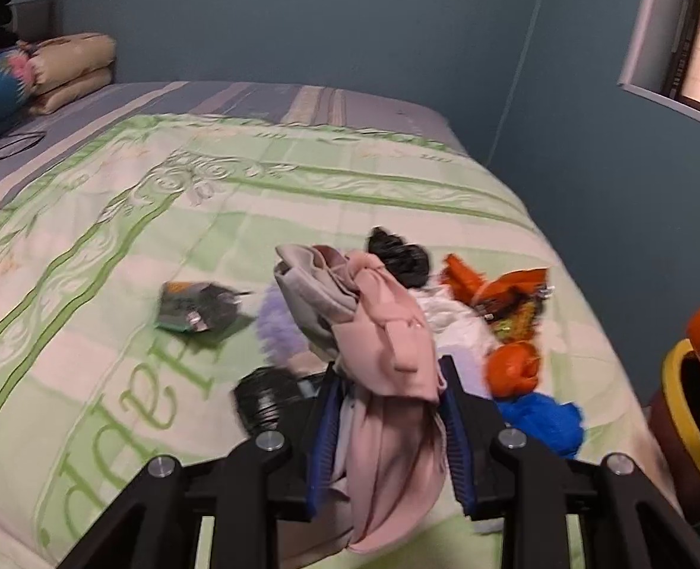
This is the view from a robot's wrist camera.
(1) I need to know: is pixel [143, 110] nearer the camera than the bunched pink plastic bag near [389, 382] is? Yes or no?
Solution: No.
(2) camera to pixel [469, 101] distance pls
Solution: 1.526m.
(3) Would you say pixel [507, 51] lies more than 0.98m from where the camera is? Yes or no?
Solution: Yes.
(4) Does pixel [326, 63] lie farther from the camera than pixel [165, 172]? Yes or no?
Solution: Yes.
